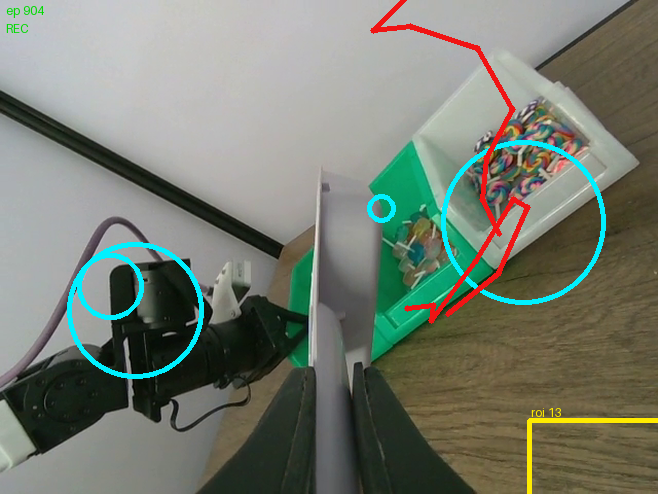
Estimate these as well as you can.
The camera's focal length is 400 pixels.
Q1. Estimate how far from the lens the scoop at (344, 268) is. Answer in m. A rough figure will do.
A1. 0.14 m.

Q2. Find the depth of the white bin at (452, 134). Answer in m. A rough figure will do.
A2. 0.43 m.

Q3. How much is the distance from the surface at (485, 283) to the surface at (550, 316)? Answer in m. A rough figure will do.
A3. 0.07 m.

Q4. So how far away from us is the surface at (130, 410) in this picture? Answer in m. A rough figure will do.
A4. 0.71 m.

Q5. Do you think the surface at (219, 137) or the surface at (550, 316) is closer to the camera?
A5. The surface at (550, 316).

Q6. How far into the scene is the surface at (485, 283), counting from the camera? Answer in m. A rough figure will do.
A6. 0.36 m.

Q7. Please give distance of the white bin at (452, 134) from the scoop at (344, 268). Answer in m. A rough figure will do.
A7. 0.35 m.

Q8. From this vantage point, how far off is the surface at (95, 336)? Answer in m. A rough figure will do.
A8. 0.72 m.

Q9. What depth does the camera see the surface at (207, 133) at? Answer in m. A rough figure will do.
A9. 0.71 m.

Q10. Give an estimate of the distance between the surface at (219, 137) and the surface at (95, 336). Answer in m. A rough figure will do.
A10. 0.42 m.

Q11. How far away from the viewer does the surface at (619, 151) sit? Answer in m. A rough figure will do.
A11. 0.26 m.

